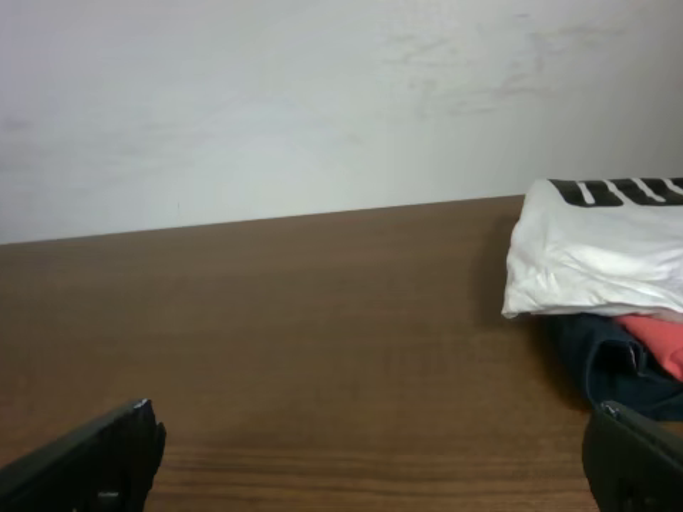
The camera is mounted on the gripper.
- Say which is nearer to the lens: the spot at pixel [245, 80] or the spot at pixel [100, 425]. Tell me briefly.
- The spot at pixel [100, 425], I think.
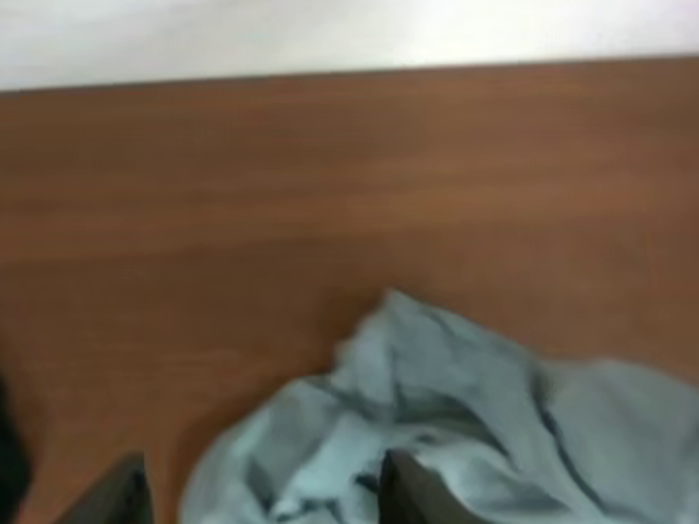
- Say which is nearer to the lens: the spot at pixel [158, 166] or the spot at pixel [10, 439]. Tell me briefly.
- The spot at pixel [10, 439], I think.
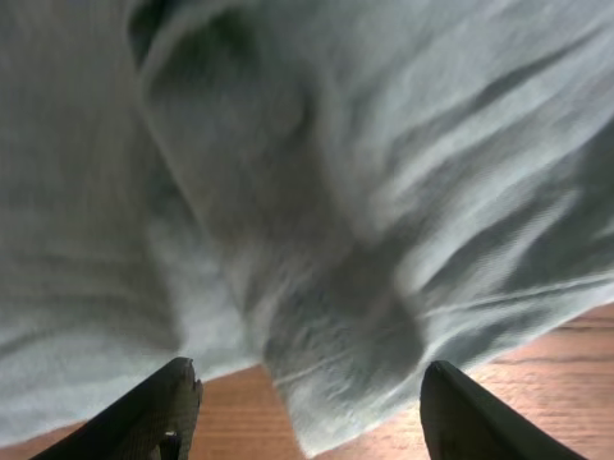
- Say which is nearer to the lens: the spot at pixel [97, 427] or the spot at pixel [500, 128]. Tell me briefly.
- The spot at pixel [97, 427], I think.
